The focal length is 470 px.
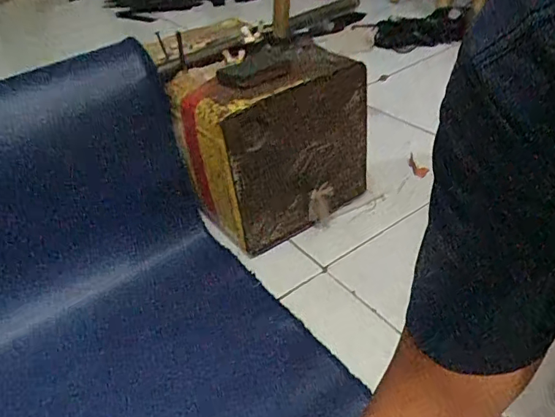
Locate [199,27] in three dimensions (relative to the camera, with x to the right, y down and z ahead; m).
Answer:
(-0.132, -0.305, 0.799)

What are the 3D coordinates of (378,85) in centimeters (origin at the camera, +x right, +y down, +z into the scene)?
(26.4, -32.0, 123.2)

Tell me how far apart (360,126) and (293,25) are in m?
0.262

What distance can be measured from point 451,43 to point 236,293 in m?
1.122

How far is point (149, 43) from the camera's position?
0.708 metres

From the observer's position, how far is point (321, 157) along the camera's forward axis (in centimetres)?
68.8

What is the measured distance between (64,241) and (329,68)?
17.69 inches

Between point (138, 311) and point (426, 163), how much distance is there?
55.3cm

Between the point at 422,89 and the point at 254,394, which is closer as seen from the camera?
the point at 254,394

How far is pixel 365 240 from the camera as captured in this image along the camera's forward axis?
717 millimetres

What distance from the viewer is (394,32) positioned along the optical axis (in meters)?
1.359

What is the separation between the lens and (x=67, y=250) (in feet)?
2.229

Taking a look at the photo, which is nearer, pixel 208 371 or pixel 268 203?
pixel 208 371

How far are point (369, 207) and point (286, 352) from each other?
0.314 m

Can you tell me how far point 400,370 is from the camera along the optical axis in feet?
1.097

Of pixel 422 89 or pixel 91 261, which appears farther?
pixel 422 89

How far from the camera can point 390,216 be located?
0.802 m

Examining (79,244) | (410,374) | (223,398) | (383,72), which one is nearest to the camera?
(410,374)

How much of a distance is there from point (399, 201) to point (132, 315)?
0.468 meters

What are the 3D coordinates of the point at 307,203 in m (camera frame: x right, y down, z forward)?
(0.046, -0.008, 0.721)

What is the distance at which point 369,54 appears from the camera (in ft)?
4.221

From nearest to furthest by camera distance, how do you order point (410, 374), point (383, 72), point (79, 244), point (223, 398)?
point (410, 374) < point (223, 398) < point (79, 244) < point (383, 72)

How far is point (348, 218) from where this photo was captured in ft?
2.533
